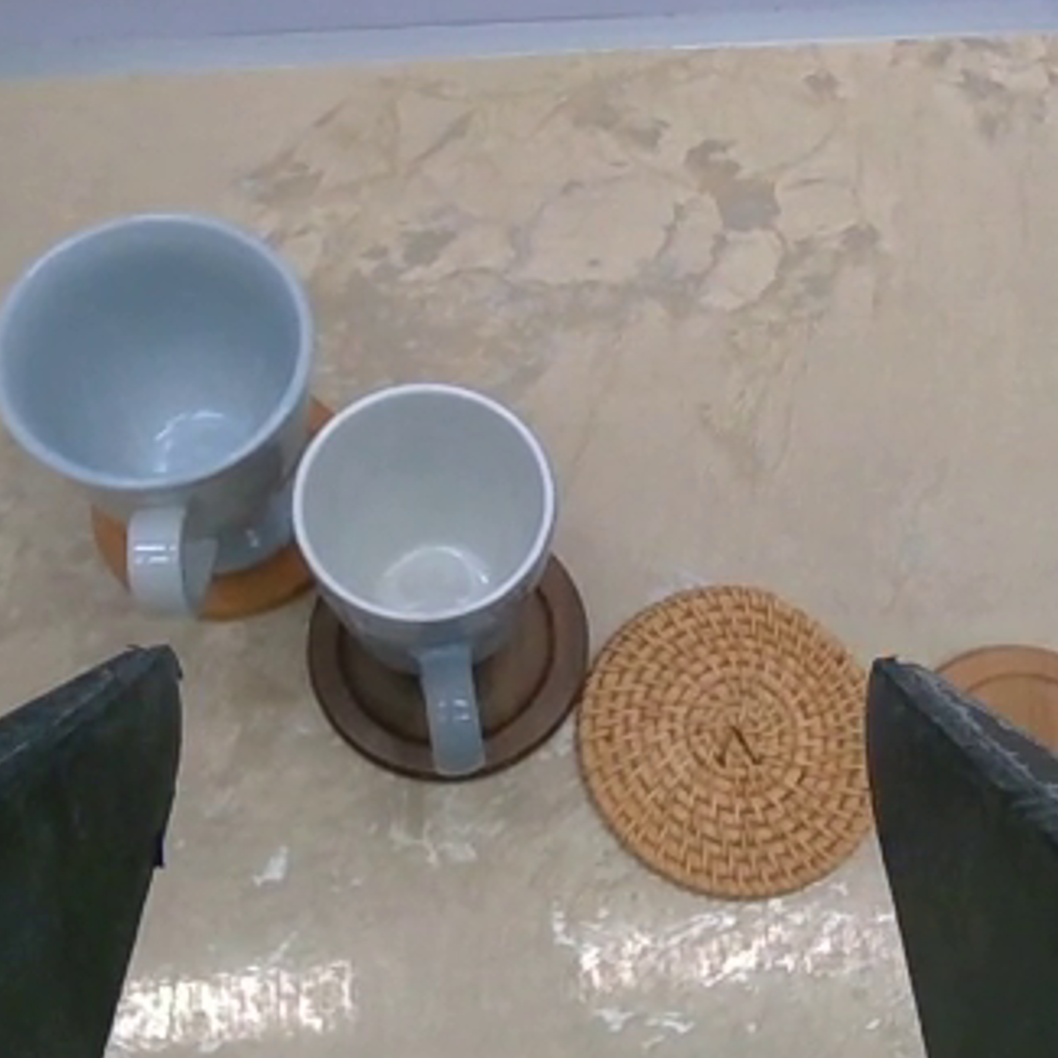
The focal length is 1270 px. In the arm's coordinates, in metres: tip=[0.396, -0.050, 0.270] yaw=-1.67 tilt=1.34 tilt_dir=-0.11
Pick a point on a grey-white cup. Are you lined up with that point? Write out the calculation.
Grey-white cup: pixel (424, 519)
Going straight down, the gripper lands at: (528, 972)
Offset right in the image ≈ -0.035 m
Offset up in the image ≈ 0.125 m
Image right, in the arm's axes = (cos(yaw), sin(yaw)) = (cos(-1.67), sin(-1.67)) = (-0.099, -0.995)
Image up, in the arm's axes = (-sin(yaw), cos(yaw)) = (0.995, -0.099)
Move = offset right × image right + offset up × image up = -0.035 × (-0.099, -0.995) + 0.125 × (0.995, -0.099) = (0.128, 0.022) m
Goal = tip + move = (0.396, -0.050) + (0.128, 0.022) = (0.524, -0.028) m
Length of the move = √(0.128² + 0.022²) = 0.130 m
Lined up (within 0.02 m)? 0.130 ≥ 0.02, so no
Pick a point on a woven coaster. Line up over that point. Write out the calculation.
Woven coaster: pixel (730, 734)
Going straight down, the gripper lands at: (528, 972)
Offset right in the image ≈ 0.061 m
Offset up in the image ≈ 0.069 m
Image right, in the arm's axes = (cos(yaw), sin(yaw)) = (cos(-1.67), sin(-1.67)) = (-0.099, -0.995)
Image up, in the arm's axes = (-sin(yaw), cos(yaw)) = (0.995, -0.099)
Move = offset right × image right + offset up × image up = 0.061 × (-0.099, -0.995) + 0.069 × (0.995, -0.099) = (0.063, -0.068) m
Goal = tip + move = (0.396, -0.050) + (0.063, -0.068) = (0.459, -0.118) m
Length of the move = √(0.063² + (-0.068)²) = 0.093 m
Lined up already (within 0.02 m)? 0.093 ≥ 0.02, so no
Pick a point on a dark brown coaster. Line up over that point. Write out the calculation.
Dark brown coaster: pixel (542, 665)
Going straight down, the gripper lands at: (528, 972)
Offset right in the image ≈ 0.002 m
Offset up in the image ≈ 0.091 m
Image right, in the arm's axes = (cos(yaw), sin(yaw)) = (cos(-1.67), sin(-1.67)) = (-0.099, -0.995)
Image up, in the arm's axes = (-sin(yaw), cos(yaw)) = (0.995, -0.099)
Move = offset right × image right + offset up × image up = 0.002 × (-0.099, -0.995) + 0.091 × (0.995, -0.099) = (0.090, -0.011) m
Goal = tip + move = (0.396, -0.050) + (0.090, -0.011) = (0.486, -0.061) m
Length of the move = √(0.090² + (-0.011)²) = 0.091 m
Lined up already (within 0.02 m)? 0.091 ≥ 0.02, so no
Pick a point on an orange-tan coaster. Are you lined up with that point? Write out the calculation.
Orange-tan coaster: pixel (239, 587)
Going straight down, the gripper lands at: (528, 972)
Offset right in the image ≈ -0.096 m
Offset up in the image ≈ 0.115 m
Image right, in the arm's axes = (cos(yaw), sin(yaw)) = (cos(-1.67), sin(-1.67)) = (-0.099, -0.995)
Image up, in the arm's axes = (-sin(yaw), cos(yaw)) = (0.995, -0.099)
Move = offset right × image right + offset up × image up = -0.096 × (-0.099, -0.995) + 0.115 × (0.995, -0.099) = (0.124, 0.084) m
Goal = tip + move = (0.396, -0.050) + (0.124, 0.084) = (0.520, 0.034) m
Length of the move = √(0.124² + 0.084²) = 0.150 m
Lined up (within 0.02 m)? 0.150 ≥ 0.02, so no
